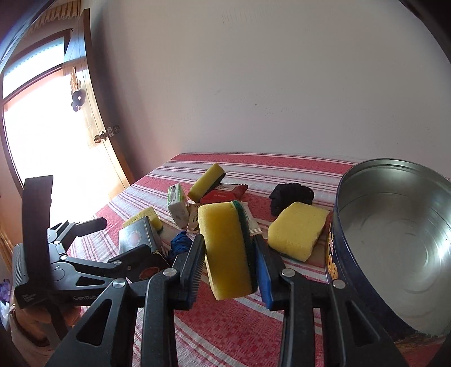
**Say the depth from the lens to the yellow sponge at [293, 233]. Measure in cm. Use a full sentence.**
The camera is separated from the yellow sponge at [293, 233] by 17.2 centimetres.

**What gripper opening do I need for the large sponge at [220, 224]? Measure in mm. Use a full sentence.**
The span of the large sponge at [220, 224] from edge to edge is 24 millimetres.

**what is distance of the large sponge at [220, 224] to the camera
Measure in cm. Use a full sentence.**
Looking through the camera, the large sponge at [220, 224] is about 10.5 centimetres away.

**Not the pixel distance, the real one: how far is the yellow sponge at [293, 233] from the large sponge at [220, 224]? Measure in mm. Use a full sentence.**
Measured point to point, the yellow sponge at [293, 233] and the large sponge at [220, 224] are 102 millimetres apart.

